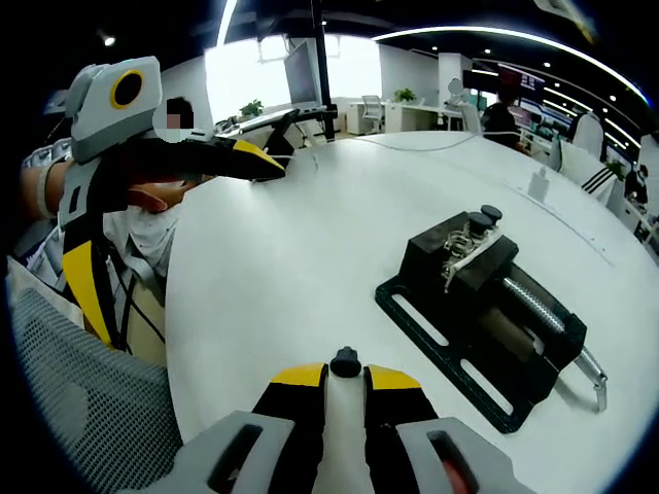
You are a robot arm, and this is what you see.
### Tell me if the point at (421, 167) is farther away than the point at (383, 140). Answer yes or no.
no

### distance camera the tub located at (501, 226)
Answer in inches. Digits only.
not in view

